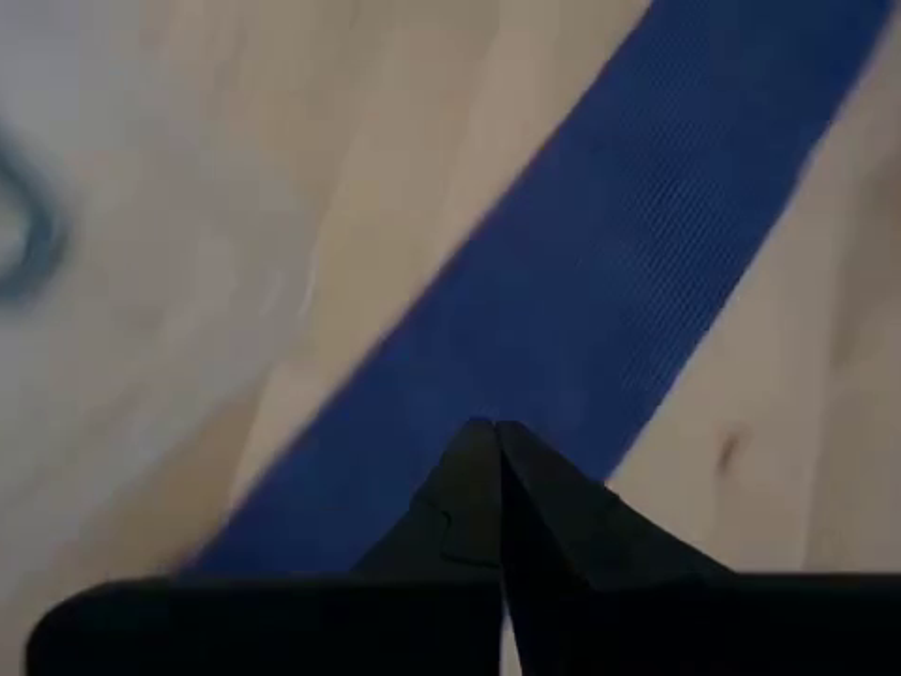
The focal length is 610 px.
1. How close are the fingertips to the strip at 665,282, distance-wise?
The fingertips are 6.2 in from the strip at 665,282.
